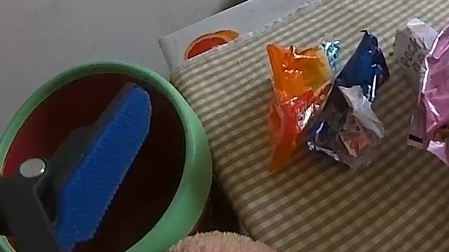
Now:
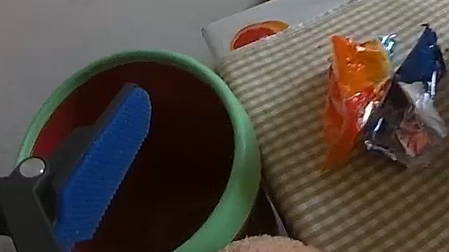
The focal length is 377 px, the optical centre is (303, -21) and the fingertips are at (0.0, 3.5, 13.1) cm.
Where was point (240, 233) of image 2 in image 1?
[194, 230]
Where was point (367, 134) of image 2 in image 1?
[309, 136]
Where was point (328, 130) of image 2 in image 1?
[272, 133]
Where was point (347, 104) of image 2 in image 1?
[284, 109]
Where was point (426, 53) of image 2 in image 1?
[364, 58]
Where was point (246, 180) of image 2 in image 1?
[197, 181]
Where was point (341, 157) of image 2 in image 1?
[286, 158]
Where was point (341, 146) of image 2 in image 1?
[283, 148]
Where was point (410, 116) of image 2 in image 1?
[352, 119]
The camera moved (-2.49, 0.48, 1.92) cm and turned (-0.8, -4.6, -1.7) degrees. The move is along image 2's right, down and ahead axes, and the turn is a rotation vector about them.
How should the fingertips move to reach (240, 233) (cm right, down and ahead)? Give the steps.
Same point in image 1: (194, 230)
Lens distortion: too large to triangulate
Depth by eye ~ 21.7 cm
Right of the camera ~ -4.4 cm
Down from the camera ~ 17.7 cm
Offset = (right, down, depth) - fingertips = (-4.4, 17.7, 21.7) - (0.0, 3.5, 13.1) = (-4.4, 14.2, 8.6) cm
Would the fingertips close on that exact spot? no
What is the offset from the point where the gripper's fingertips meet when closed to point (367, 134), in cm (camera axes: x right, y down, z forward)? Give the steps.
Same point in image 1: (309, 136)
Lens distortion: too large to triangulate
Depth by eye ~ 26.8 cm
Right of the camera ~ 4.8 cm
Down from the camera ~ 11.8 cm
Offset = (right, down, depth) - fingertips = (4.8, 11.8, 26.8) - (0.0, 3.5, 13.1) = (4.8, 8.3, 13.7) cm
Would the fingertips close on that exact spot? no
